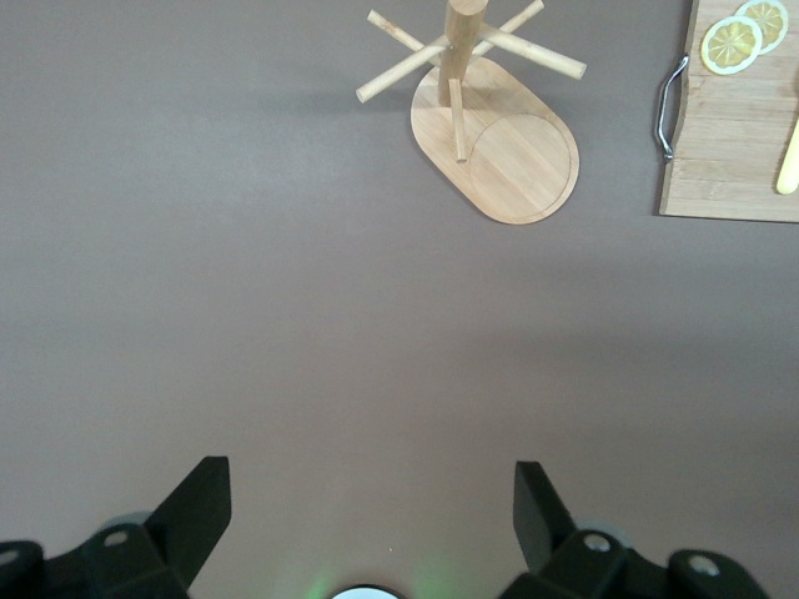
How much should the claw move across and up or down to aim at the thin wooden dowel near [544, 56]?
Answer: 3.9 inches to the right; 8.2 inches up
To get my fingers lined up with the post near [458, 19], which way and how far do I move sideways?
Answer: 1.7 inches to the right
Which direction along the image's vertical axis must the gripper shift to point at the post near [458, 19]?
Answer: Up
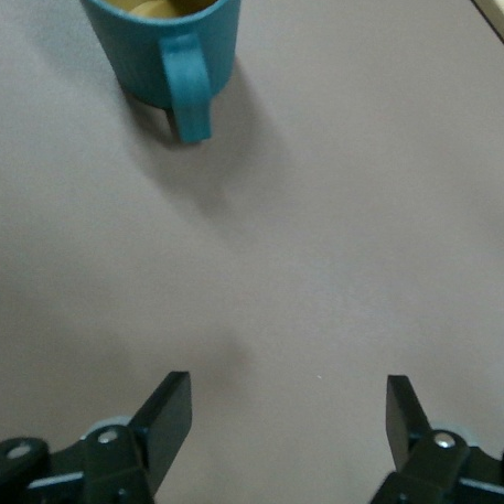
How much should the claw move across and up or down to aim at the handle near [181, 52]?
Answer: 2.0 inches to the left; 5.7 inches up
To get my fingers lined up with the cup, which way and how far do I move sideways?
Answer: 2.1 inches to the left
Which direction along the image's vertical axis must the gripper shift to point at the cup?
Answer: Up
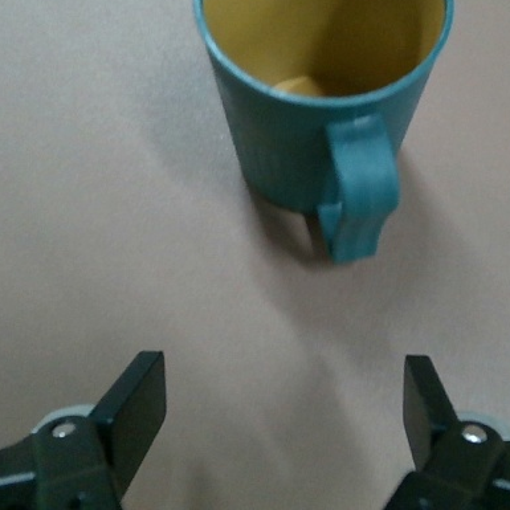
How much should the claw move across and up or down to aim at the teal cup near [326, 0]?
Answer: 0.6 inches to the right; 5.5 inches up
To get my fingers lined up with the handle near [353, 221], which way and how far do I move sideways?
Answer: 0.9 inches to the right
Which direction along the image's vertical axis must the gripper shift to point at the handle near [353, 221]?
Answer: Up
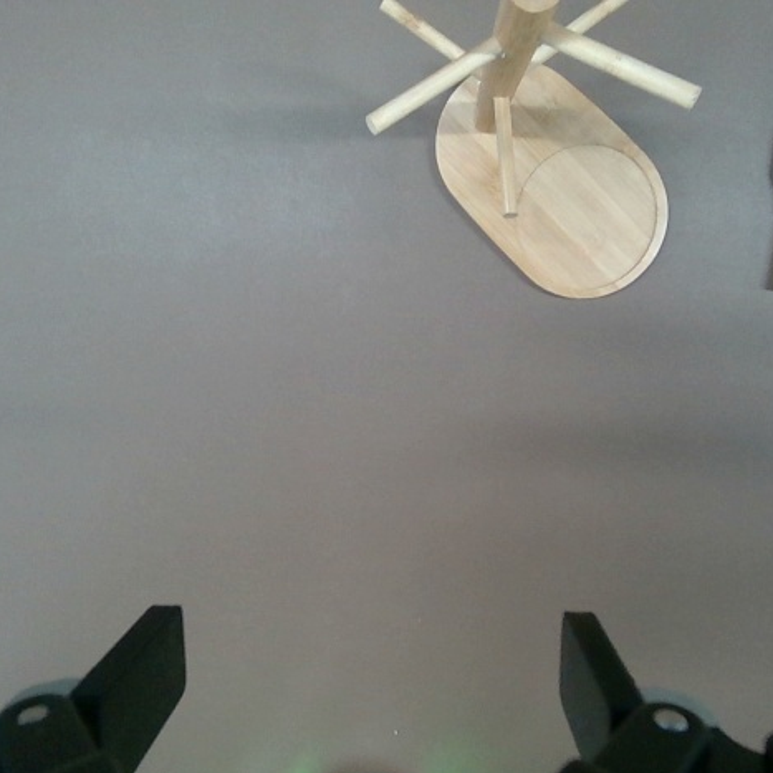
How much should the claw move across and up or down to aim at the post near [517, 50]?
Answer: 2.4 inches to the right; 8.7 inches up
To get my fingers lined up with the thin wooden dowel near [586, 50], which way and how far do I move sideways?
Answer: 3.5 inches to the right
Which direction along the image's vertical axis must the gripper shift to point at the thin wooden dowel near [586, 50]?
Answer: Up
